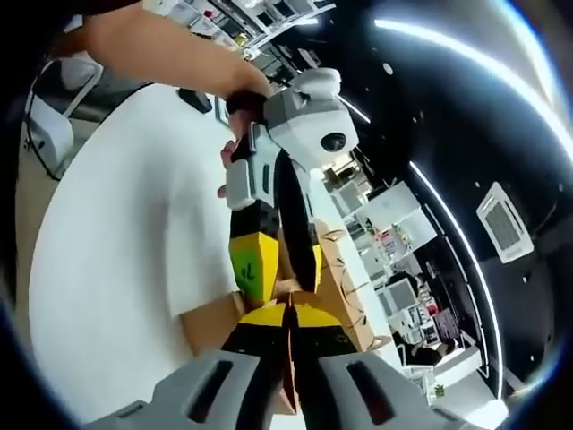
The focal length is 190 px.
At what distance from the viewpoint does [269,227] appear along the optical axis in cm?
12.1

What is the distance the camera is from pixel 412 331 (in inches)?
85.27

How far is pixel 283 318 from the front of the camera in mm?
92

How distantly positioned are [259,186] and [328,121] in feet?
0.238

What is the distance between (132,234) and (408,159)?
15.216 ft

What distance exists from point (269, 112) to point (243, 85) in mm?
60

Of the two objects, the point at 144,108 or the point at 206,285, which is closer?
the point at 206,285

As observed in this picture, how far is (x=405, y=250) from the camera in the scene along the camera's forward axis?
3260mm

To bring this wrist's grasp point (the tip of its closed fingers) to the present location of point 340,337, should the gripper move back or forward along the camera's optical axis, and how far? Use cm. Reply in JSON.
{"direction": "back", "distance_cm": 5.8}

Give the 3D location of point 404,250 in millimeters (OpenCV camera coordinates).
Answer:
(2310, 686, 3265)

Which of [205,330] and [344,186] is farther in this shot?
[344,186]

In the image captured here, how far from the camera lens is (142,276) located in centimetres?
11.8

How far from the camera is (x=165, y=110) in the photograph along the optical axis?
0.245m

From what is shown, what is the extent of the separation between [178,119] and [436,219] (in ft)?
17.595

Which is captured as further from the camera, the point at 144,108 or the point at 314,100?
the point at 144,108

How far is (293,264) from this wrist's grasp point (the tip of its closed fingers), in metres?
0.049

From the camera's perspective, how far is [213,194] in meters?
0.264

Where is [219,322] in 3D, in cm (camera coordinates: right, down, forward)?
(-4.7, 7.2, 10.7)

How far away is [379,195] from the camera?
4634 mm

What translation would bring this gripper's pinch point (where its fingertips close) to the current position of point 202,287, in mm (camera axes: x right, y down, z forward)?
(-99, 16, 40)

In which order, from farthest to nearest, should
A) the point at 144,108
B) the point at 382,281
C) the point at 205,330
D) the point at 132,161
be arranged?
1. the point at 382,281
2. the point at 144,108
3. the point at 132,161
4. the point at 205,330

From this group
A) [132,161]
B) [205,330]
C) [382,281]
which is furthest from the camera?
[382,281]

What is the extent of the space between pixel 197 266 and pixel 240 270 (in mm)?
92

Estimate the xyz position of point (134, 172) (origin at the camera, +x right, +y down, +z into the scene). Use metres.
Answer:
(-0.171, -0.049, 0.154)

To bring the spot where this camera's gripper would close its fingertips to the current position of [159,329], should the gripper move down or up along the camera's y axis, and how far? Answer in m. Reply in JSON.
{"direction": "down", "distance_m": 0.035}

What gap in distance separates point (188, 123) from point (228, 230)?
230mm

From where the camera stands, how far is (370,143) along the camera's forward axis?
4.542 metres
